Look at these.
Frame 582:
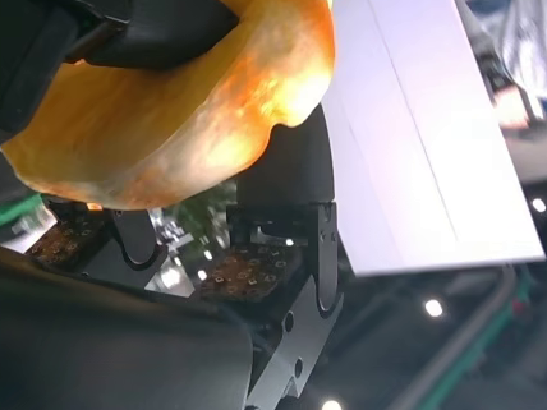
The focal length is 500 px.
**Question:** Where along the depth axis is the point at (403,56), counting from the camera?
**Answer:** Roughly 231 cm

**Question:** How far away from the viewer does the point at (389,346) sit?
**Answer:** Roughly 437 cm

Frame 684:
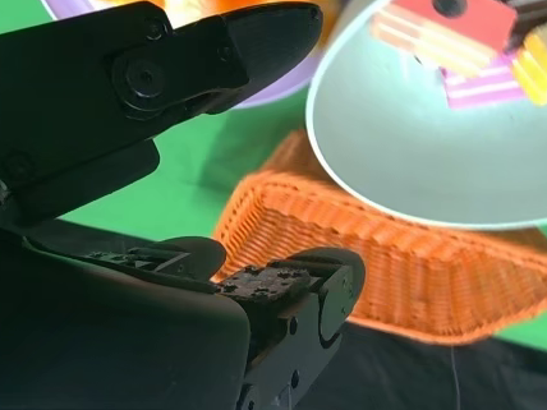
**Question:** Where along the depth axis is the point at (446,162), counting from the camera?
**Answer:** Roughly 35 cm

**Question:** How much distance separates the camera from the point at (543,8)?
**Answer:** Roughly 27 cm

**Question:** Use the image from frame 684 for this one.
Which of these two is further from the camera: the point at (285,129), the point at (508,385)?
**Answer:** The point at (508,385)

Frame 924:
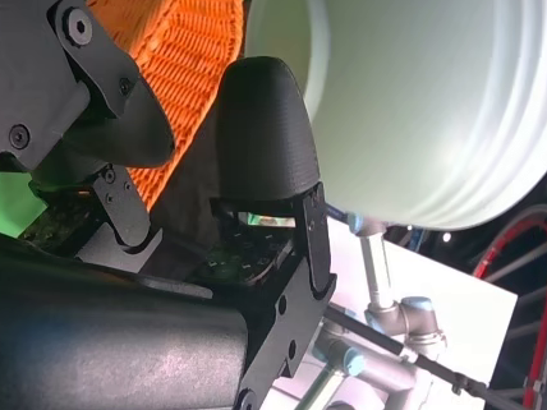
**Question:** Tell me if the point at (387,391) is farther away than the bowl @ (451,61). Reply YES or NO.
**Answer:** YES

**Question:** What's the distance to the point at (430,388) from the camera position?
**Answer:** Roughly 173 cm

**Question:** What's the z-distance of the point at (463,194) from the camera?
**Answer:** Roughly 26 cm

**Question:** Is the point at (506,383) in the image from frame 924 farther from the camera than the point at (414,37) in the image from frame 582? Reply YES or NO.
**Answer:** YES

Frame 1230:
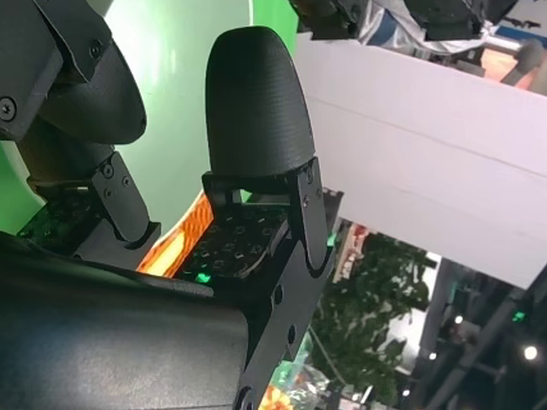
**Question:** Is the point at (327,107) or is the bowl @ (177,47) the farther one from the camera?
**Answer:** The point at (327,107)

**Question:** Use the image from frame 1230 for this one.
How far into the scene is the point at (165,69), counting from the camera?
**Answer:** Roughly 36 cm

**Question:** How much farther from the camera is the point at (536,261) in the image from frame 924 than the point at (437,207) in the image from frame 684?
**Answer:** 395 cm

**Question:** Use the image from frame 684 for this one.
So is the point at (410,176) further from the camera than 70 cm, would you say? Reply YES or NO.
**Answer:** NO

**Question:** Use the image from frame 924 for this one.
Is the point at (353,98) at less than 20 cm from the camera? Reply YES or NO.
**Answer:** NO

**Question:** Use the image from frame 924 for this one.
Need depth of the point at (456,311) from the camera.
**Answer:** Roughly 193 cm

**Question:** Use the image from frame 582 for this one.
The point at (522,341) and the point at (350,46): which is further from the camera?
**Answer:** The point at (522,341)

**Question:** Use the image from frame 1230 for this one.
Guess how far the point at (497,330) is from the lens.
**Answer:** Roughly 524 cm

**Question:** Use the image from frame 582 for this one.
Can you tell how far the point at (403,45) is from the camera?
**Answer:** Roughly 228 cm

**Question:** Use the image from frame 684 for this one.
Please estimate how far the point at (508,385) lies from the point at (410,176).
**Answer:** Roughly 89 cm

